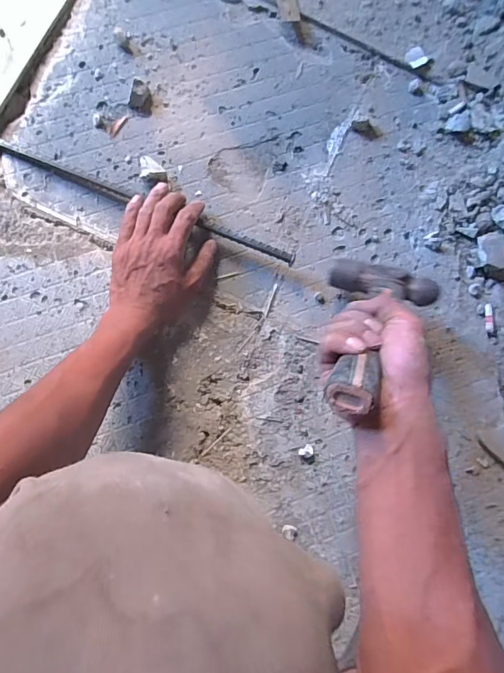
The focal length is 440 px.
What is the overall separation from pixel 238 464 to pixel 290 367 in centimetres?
12.9

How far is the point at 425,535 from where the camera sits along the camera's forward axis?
31.1 cm

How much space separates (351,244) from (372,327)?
8.77 inches

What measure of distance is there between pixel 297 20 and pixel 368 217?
0.28m

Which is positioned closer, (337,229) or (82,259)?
(82,259)

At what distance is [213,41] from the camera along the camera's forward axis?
1.837 ft

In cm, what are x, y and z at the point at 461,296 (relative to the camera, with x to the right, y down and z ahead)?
(26.5, -5.3, 58.8)

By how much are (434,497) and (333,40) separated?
57.8 centimetres

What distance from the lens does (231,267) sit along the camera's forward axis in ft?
1.77

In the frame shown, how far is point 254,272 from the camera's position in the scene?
0.55 meters

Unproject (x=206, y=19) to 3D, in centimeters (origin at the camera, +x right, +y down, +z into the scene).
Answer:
(-6.1, -41.8, 56.2)

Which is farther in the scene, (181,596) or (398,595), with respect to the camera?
(398,595)

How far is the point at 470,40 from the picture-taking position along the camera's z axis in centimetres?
60.9

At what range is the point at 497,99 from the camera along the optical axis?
609 mm

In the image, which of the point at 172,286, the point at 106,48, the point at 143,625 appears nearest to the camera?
the point at 143,625

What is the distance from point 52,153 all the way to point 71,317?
20.1 cm

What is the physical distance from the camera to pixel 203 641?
0.10m

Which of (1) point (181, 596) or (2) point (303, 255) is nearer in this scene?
(1) point (181, 596)

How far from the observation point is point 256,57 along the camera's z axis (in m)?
0.57

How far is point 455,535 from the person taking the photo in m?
0.32

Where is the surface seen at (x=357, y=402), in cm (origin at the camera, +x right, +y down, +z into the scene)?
(7.4, 4.6, 32.5)

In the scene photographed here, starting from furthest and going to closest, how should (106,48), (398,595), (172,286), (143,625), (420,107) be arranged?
(420,107)
(106,48)
(172,286)
(398,595)
(143,625)

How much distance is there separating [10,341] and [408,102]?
0.59 m
